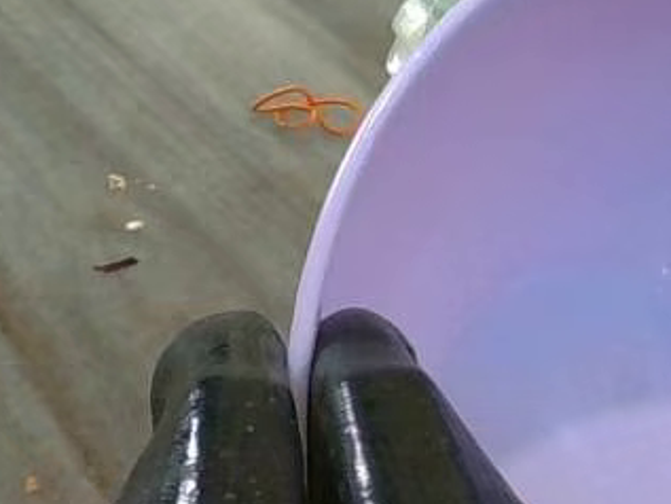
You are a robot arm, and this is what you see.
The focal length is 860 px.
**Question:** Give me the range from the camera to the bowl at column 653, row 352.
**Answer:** about 14.1 centimetres

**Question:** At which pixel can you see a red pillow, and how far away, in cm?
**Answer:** not in frame

